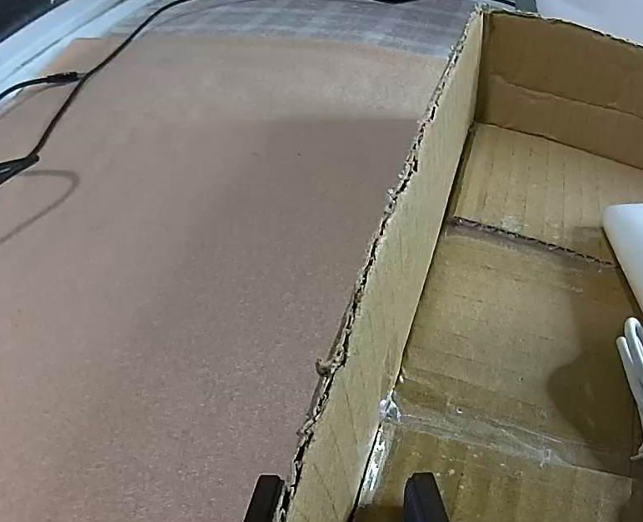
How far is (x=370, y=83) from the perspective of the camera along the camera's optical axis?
0.903ft

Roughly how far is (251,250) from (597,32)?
0.585ft

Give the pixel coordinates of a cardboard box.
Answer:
(390, 270)

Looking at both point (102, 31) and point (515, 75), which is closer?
point (515, 75)

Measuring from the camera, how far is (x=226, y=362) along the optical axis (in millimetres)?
158

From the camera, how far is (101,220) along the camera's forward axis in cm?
21.0

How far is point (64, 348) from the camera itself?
165mm

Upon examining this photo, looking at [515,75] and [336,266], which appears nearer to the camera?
[336,266]

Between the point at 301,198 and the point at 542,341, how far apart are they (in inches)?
4.30

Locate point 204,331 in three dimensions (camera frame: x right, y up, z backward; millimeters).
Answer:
(-39, -23, -167)

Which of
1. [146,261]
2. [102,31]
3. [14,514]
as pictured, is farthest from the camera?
[102,31]

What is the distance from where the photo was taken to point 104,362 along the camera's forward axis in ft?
0.53

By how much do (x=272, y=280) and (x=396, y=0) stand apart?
31.4 centimetres

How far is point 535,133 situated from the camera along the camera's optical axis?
0.23 m

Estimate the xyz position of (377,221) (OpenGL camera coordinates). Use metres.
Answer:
(0.022, 0.016, -0.198)

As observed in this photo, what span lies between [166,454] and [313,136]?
0.522ft

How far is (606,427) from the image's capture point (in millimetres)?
129

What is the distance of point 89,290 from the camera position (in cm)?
18.3
